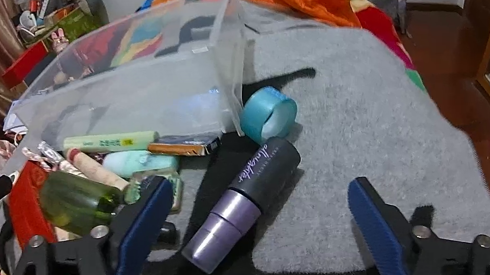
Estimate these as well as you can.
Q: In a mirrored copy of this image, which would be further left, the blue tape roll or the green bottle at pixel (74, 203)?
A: the blue tape roll
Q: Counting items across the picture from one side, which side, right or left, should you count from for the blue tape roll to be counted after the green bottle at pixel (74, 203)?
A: left
